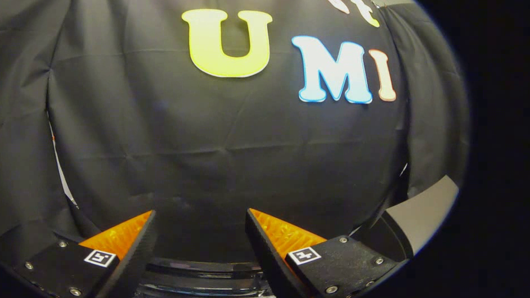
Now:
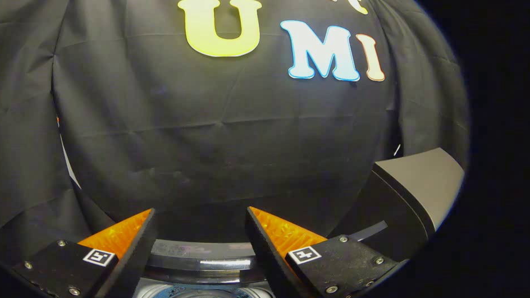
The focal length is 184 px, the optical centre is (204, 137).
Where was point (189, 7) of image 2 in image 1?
[194, 20]
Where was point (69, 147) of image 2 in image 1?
[65, 169]
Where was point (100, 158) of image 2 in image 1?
[96, 180]
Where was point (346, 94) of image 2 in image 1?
[357, 117]
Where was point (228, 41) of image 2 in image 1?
[235, 59]
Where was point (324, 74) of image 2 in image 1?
[336, 96]
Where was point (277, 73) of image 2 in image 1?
[287, 96]
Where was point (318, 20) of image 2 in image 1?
[331, 35]
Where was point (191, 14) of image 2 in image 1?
[195, 27]
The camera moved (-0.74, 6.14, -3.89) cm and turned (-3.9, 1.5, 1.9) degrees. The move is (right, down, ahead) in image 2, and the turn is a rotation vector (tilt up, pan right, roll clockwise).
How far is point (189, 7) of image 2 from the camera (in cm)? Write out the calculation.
In image 1: (194, 20)
Lens distortion: too large to triangulate
Depth by eye ≈ 52.9 cm
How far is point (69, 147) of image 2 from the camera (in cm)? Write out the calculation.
In image 1: (65, 169)
Lens distortion: too large to triangulate
Depth by eye ≈ 53.7 cm
